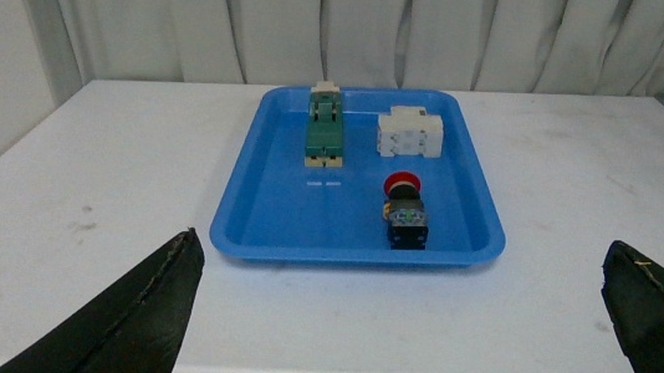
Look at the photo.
With the gripper as reference, the blue tray located at 290,213 sits to the left.
Projected onto the approach axis, the distance from the fingertips to the button located at 407,210 comes to 0.286 m.
Depth-wise, along the approach, the blue tray located at 290,213 lies in front of the fingers by 0.324 m.
To center on the button located at 407,210, the arm must translate right.
